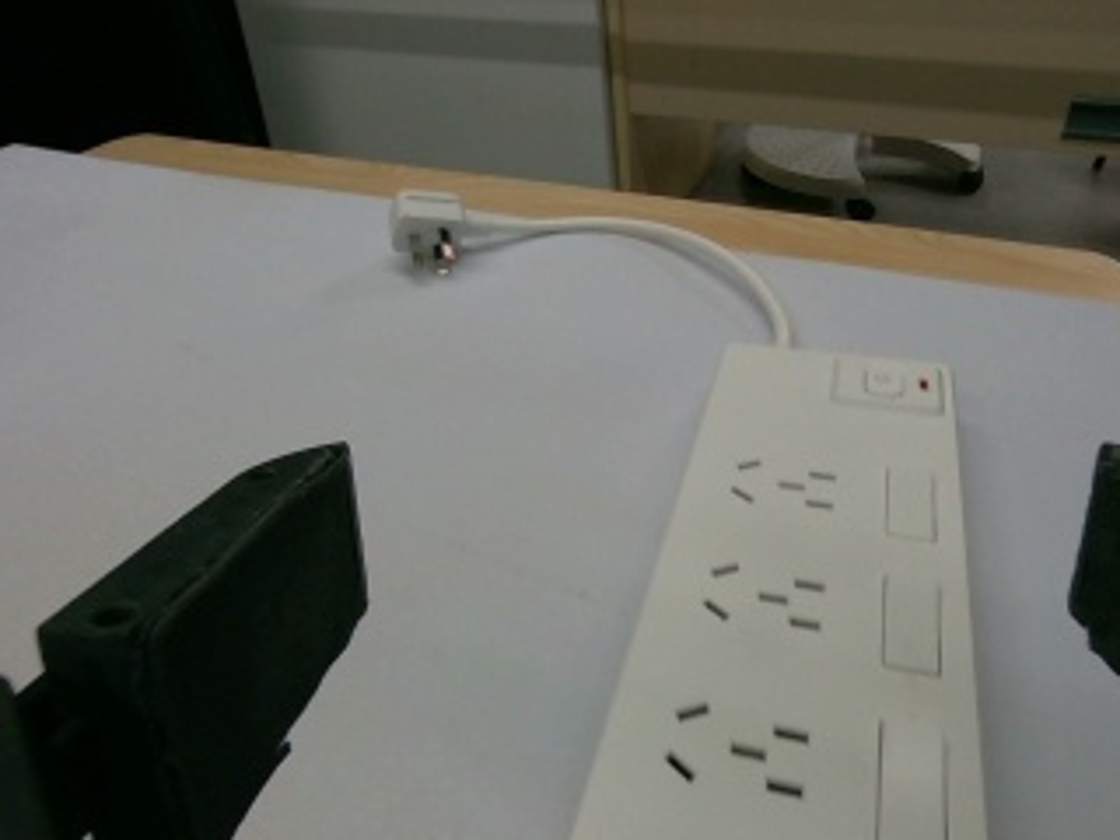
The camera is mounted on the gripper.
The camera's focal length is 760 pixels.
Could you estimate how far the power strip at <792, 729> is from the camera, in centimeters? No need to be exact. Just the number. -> 17
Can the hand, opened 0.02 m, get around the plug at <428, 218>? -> no
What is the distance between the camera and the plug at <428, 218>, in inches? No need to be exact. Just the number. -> 15
